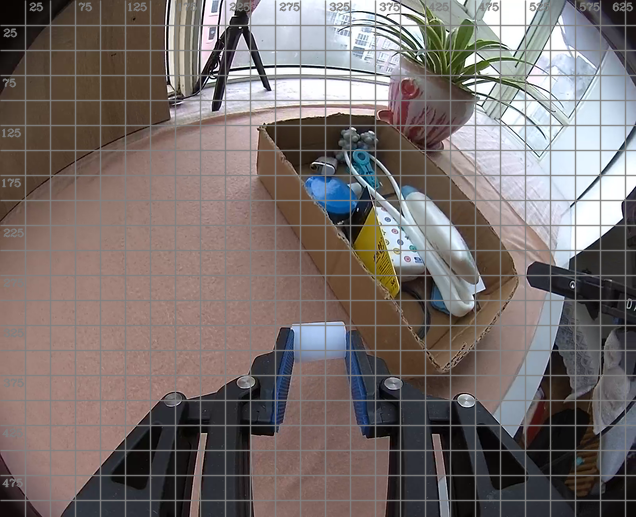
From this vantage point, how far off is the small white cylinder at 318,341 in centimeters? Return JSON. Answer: {"estimate_cm": 12.0}
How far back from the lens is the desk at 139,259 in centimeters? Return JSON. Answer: {"estimate_cm": 17.9}
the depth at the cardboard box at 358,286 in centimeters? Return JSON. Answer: {"estimate_cm": 16.0}
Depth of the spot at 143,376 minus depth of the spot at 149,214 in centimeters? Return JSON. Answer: {"estimate_cm": -6.6}
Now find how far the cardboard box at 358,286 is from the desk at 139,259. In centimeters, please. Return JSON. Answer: {"estimate_cm": 19.2}
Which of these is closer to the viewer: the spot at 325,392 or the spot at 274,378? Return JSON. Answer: {"estimate": "spot at 274,378"}
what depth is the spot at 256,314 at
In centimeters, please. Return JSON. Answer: {"estimate_cm": 18.3}
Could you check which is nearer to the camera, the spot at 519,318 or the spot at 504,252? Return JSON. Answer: {"estimate": "spot at 504,252"}
